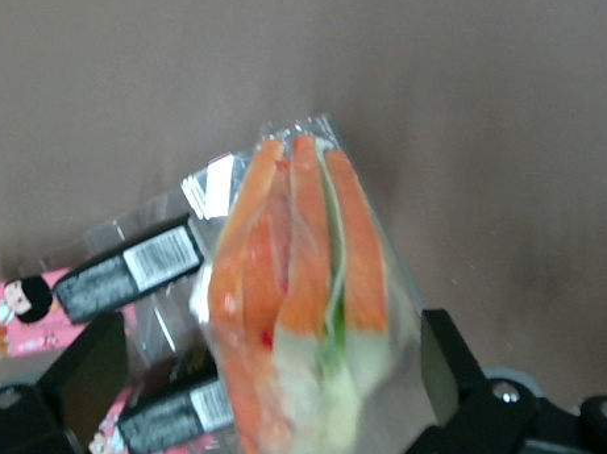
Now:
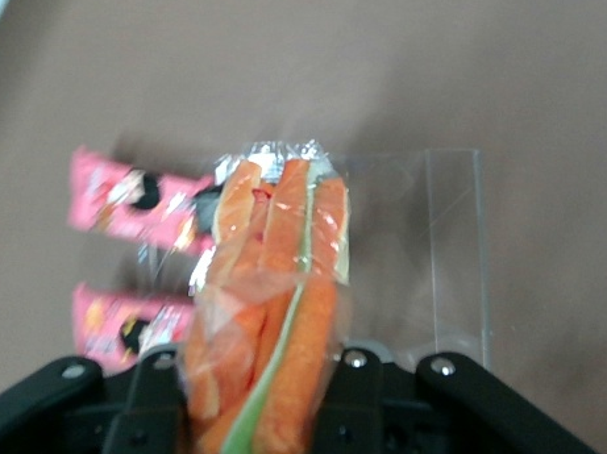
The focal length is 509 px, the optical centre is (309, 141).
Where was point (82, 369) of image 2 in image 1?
on the gripper
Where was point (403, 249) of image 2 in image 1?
hidden
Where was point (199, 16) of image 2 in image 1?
[30, 89]
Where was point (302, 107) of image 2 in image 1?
[173, 137]
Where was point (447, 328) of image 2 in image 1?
[409, 294]
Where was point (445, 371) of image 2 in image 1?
on the gripper
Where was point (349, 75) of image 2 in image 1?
[207, 86]
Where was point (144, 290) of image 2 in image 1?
hidden
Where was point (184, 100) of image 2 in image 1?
[52, 181]
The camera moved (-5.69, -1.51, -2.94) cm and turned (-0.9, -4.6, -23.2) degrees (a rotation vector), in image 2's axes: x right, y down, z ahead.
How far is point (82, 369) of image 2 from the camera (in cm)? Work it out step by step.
Same point in image 1: it moves with the camera, so can't triangulate
Depth by eye ≈ 9.7 cm
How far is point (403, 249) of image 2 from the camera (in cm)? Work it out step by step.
Same point in image 1: hidden, so can't triangulate
Depth by eye ≈ 41.7 cm
